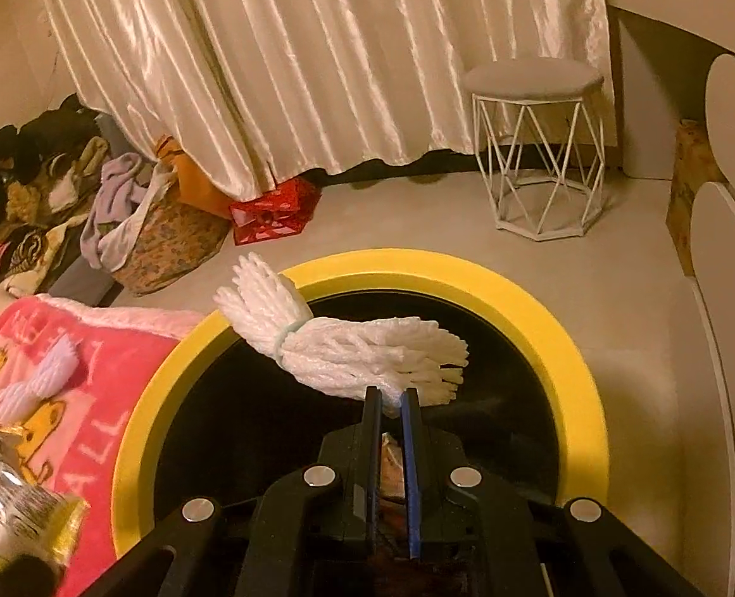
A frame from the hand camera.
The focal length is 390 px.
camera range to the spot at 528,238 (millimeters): 999
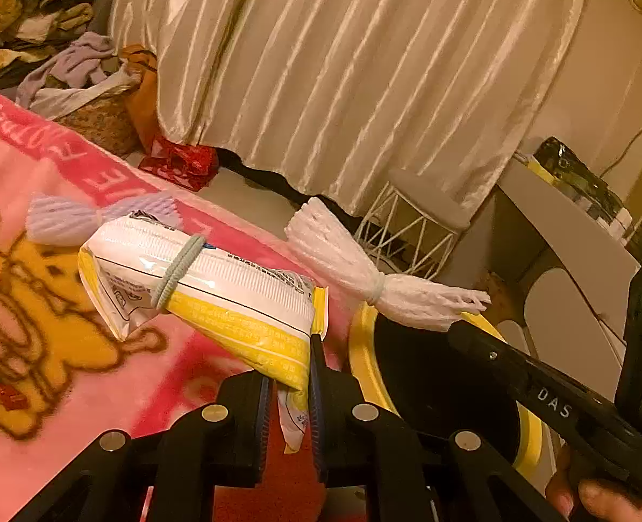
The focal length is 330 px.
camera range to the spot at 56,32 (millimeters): 861
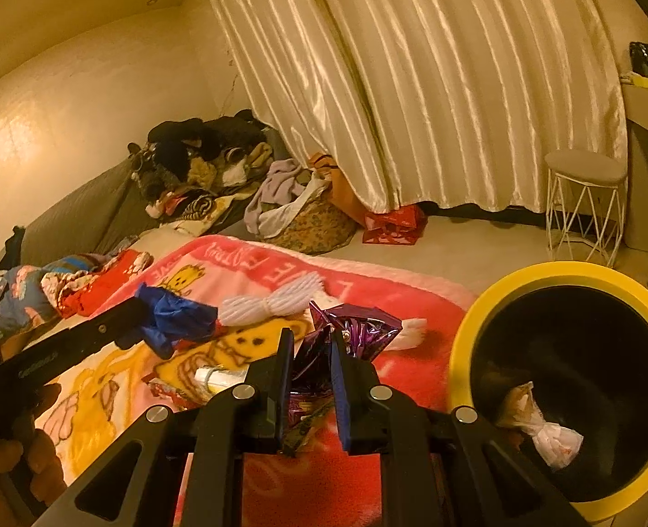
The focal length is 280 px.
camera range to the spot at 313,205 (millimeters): 1440
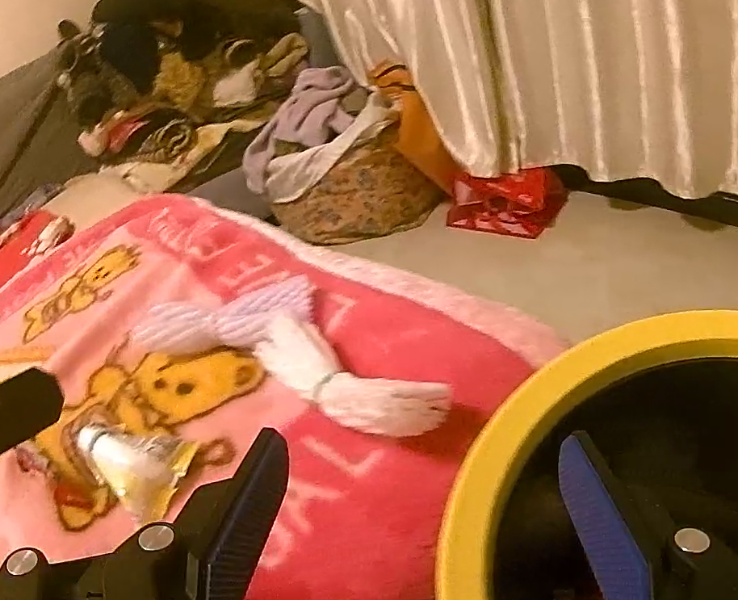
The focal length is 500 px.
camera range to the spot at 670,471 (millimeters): 244
